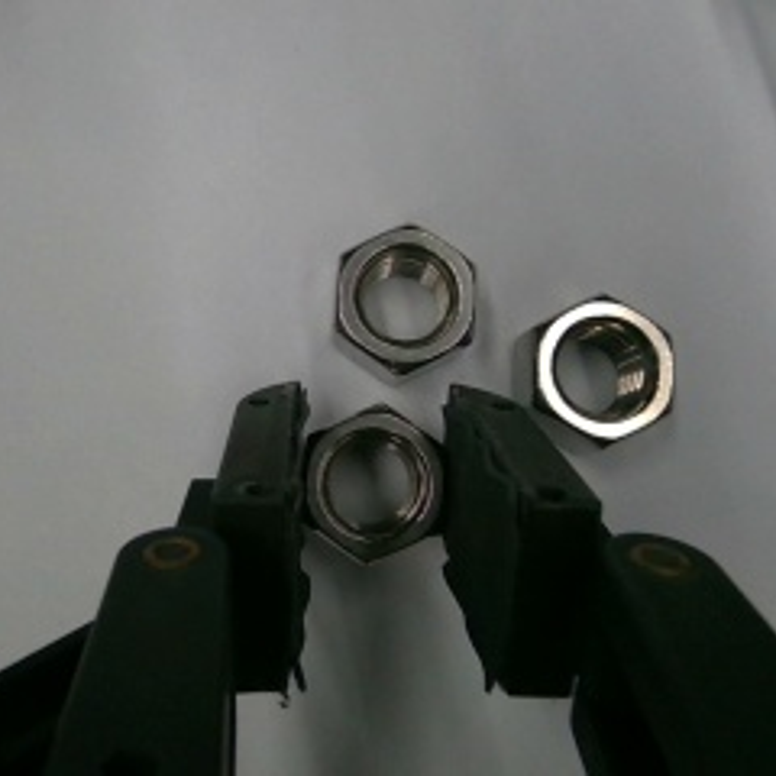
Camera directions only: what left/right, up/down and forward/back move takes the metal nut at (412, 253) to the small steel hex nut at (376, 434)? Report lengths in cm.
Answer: 0.7 centimeters to the left, 2.7 centimeters down, 1.5 centimeters back
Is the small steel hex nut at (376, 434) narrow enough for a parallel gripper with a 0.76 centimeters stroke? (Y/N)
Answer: N
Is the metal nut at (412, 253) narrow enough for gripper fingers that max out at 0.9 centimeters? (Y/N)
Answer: N
